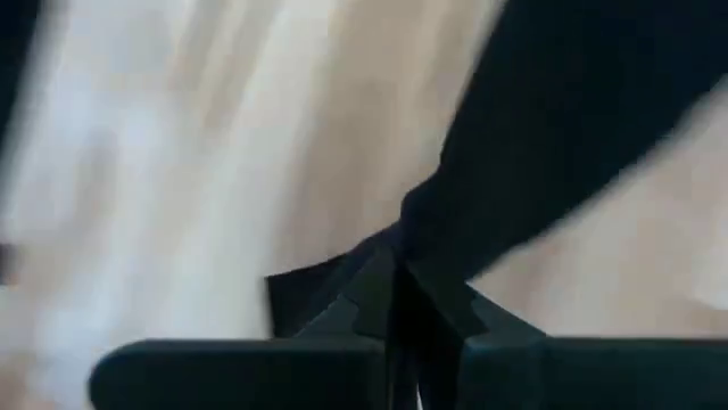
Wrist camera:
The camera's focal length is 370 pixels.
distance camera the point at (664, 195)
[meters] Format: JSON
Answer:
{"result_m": 0.181}
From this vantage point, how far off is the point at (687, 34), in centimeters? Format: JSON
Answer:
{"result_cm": 17.7}
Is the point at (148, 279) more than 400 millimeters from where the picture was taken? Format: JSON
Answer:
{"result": false}
